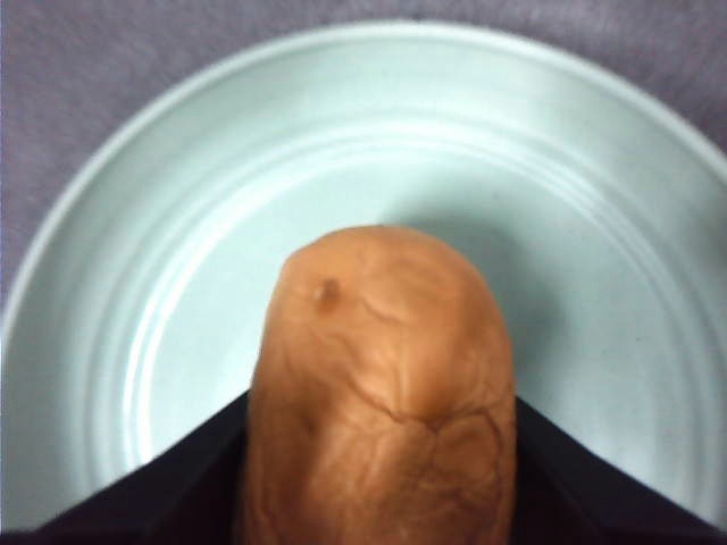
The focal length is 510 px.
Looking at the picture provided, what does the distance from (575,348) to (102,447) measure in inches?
5.14

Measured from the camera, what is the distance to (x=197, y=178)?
0.460 ft

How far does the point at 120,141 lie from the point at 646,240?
0.13 meters

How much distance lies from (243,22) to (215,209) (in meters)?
0.06

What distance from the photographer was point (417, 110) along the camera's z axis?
129 mm

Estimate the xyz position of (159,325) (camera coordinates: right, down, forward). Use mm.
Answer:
(-60, 15, 145)

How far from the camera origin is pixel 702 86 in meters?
0.13

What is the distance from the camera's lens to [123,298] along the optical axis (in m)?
0.14

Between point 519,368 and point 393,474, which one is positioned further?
point 519,368

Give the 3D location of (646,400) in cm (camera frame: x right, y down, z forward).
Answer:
(6.4, 3.0, 12.1)

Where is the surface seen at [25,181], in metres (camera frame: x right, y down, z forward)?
(-0.111, -0.029, 0.164)

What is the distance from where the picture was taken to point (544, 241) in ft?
0.42

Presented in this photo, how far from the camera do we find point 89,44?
0.16 metres

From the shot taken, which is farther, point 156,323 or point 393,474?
point 156,323

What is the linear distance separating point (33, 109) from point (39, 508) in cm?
12.1

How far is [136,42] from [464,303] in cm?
13.9

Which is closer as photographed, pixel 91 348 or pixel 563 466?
pixel 563 466

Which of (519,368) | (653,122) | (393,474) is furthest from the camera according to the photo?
(519,368)

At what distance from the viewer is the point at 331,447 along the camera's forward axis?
71 millimetres

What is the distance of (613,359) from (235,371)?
9.8 centimetres

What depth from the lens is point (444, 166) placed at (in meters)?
0.13

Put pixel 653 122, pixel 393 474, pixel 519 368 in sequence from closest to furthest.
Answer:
pixel 393 474 → pixel 653 122 → pixel 519 368

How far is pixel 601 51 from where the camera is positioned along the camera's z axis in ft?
0.45
